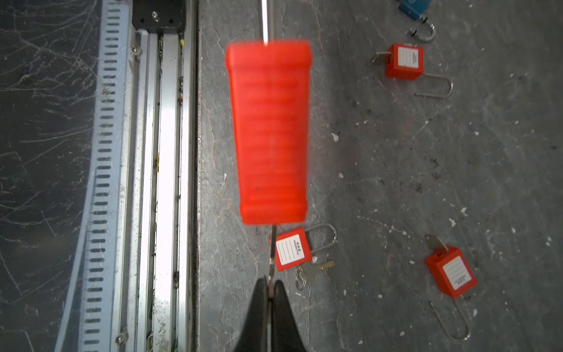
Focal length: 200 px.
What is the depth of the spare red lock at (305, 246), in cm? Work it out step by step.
True size ~ 3.9 cm
Edge pixels: (299, 228), (310, 260)
Size in the image = sqrt((310 - 299)**2 + (260 - 228)**2) = 34 px
Depth = focal length * true size / size in the image = 200 * 3.9 / 34 = 22.9 cm
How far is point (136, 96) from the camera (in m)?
0.275
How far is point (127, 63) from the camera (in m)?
0.279
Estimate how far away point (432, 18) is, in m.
0.317
